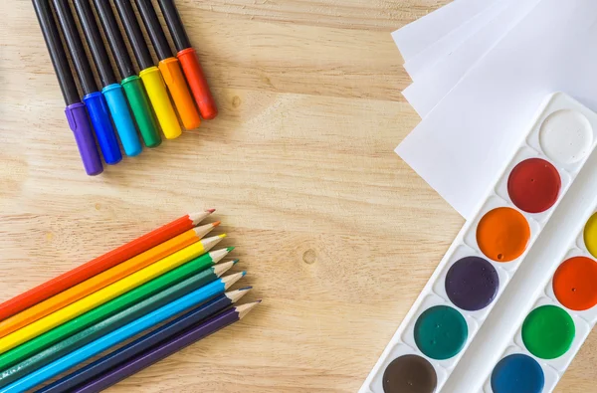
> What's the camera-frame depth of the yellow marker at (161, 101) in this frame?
404 mm.
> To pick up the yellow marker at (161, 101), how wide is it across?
8 mm.
